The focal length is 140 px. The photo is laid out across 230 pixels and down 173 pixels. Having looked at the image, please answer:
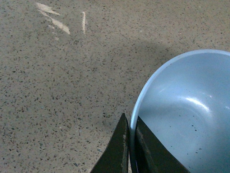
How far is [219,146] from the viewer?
130 millimetres

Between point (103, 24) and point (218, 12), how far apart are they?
19.5cm

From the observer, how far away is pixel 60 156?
148 millimetres

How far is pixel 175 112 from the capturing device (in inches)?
5.27

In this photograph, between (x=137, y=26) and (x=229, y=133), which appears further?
(x=137, y=26)

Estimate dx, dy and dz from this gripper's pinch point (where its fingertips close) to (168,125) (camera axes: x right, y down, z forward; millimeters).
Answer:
(41, 13, 30)

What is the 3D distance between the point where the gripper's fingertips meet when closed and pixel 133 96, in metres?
0.076

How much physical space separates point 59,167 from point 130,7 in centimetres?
22.9

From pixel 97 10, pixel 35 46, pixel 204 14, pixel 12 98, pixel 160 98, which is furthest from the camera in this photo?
pixel 204 14

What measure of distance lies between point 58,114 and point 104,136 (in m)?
0.056

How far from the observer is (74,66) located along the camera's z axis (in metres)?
0.177

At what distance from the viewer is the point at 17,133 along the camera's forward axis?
0.149 metres

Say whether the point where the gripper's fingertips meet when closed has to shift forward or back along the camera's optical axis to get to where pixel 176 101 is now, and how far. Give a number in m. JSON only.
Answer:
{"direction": "forward", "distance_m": 0.032}

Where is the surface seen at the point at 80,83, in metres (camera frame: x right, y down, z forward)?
(-0.041, -0.006, 0.172)

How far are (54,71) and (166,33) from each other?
0.164 m

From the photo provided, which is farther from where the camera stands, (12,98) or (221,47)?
(221,47)

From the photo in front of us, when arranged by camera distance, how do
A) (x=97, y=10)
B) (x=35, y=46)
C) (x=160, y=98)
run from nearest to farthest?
(x=160, y=98), (x=35, y=46), (x=97, y=10)

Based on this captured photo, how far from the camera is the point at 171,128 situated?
0.131 m

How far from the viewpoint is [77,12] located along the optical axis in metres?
0.201

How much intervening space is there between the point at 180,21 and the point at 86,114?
19.7 centimetres

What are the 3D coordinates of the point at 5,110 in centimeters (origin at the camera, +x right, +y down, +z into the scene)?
(-11.8, 2.3, 15.3)

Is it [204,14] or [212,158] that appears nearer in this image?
[212,158]

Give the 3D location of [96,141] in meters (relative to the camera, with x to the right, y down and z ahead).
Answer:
(-0.021, 0.057, 0.156)

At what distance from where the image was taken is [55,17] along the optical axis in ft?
0.637

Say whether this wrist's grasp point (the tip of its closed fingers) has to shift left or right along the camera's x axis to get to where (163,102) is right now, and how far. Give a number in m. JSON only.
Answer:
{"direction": "right", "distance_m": 0.035}

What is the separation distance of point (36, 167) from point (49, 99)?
69 millimetres

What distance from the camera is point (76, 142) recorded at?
15.3 centimetres
